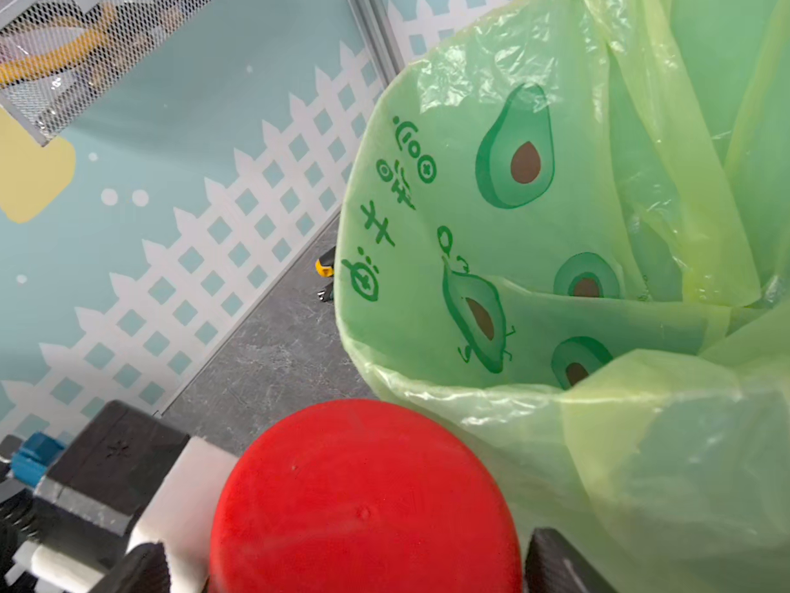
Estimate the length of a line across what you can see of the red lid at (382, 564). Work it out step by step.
Actual size ≈ 6.1 cm
Edges: (211, 564), (520, 564)
Size in the image = 520 - 211 = 309 px
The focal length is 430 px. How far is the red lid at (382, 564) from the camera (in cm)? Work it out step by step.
Depth = focal length · actual size / size in the image = 430 · 6.1 / 309 = 8.5 cm
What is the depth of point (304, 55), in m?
0.660
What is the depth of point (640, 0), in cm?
20.1
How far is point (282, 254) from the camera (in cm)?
74.9
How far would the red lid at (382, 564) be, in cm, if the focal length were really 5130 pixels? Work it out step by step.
Depth = focal length · actual size / size in the image = 5130 · 6.1 / 309 = 101.3 cm
